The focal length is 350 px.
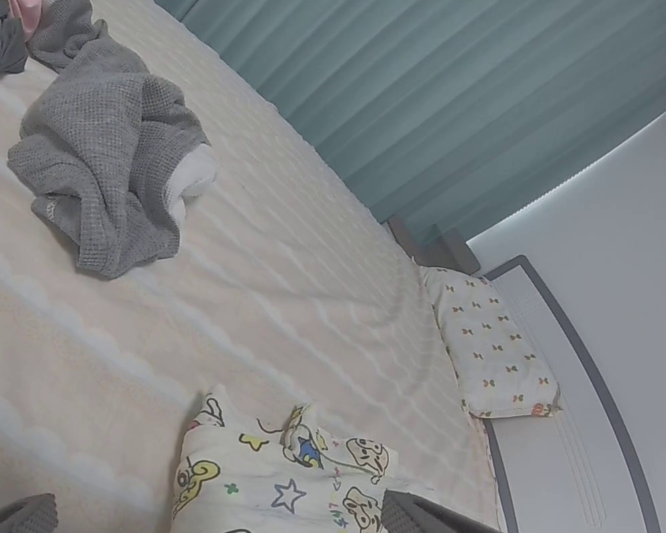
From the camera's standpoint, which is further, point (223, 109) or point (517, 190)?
point (517, 190)

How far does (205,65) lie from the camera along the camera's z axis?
814 mm

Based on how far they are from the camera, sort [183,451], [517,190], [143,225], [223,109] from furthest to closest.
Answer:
1. [517,190]
2. [223,109]
3. [143,225]
4. [183,451]

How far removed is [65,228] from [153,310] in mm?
90

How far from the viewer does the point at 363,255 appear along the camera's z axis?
898 mm

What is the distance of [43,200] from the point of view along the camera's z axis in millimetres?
186

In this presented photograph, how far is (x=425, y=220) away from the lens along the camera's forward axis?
1.868 meters

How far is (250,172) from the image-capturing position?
22.89 inches

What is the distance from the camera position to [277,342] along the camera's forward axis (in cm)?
35.6

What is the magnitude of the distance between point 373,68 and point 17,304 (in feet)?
5.033

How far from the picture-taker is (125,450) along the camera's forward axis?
0.156 m

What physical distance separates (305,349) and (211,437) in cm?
21.8

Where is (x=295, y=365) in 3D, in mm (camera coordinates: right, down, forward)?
(-37, 104, 360)

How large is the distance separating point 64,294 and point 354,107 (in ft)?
4.896

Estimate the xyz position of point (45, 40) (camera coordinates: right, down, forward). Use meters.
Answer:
(-0.293, -0.279, 0.275)

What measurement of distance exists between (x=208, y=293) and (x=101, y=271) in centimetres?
11.7

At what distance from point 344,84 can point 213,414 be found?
148.6 cm

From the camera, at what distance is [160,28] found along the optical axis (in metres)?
0.746

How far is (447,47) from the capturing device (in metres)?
1.370

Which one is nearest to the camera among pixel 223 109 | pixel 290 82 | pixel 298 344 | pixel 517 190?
pixel 298 344

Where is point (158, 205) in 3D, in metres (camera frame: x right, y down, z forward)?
(-0.137, -0.053, 0.258)

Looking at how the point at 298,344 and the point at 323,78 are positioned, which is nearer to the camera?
the point at 298,344

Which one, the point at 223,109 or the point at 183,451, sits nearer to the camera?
the point at 183,451
